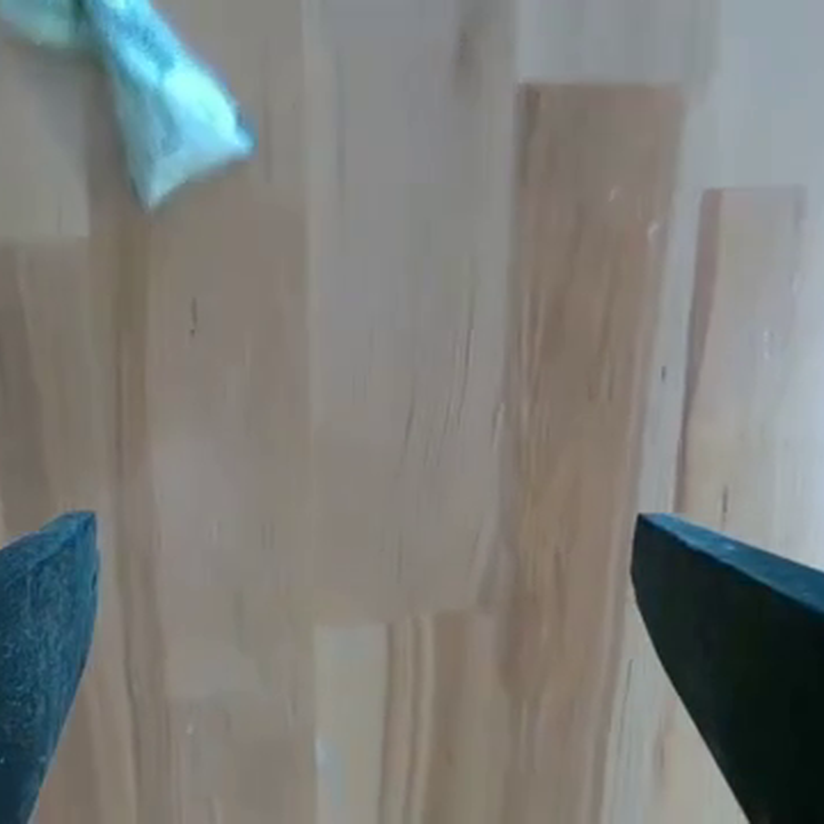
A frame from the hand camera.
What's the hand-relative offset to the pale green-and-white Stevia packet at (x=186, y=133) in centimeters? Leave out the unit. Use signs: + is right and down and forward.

[-3.3, -5.6, 5.3]

